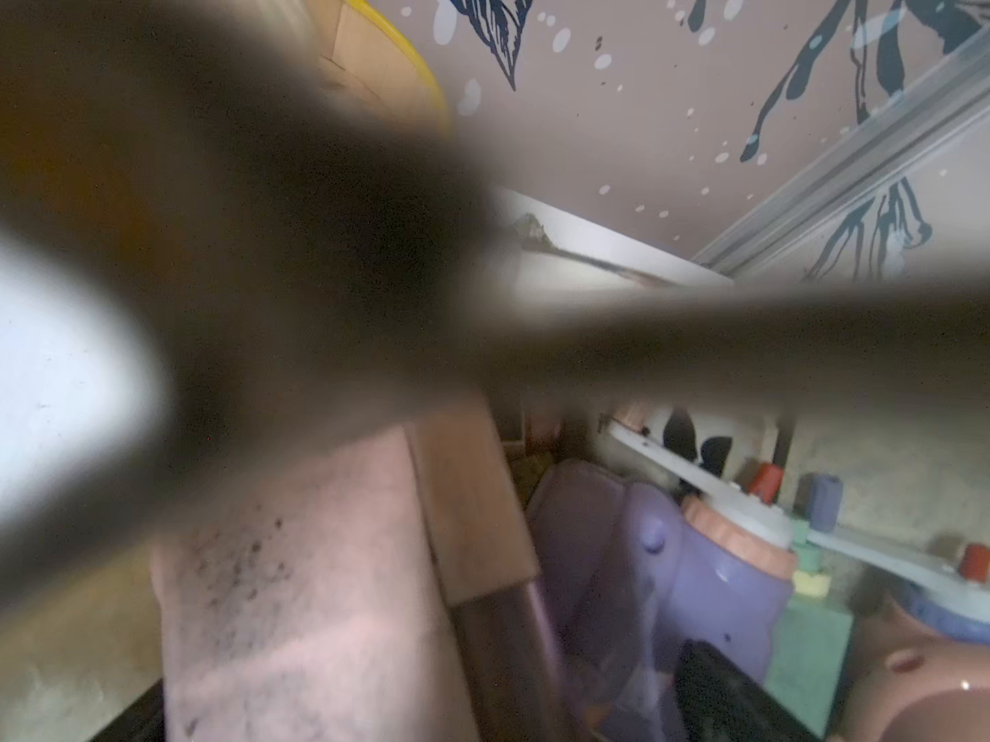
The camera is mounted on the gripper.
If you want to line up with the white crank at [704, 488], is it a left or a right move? right
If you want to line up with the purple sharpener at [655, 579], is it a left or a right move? right
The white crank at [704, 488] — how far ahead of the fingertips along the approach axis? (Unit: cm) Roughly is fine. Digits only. 5
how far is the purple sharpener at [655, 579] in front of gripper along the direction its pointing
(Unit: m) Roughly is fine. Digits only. 0.03
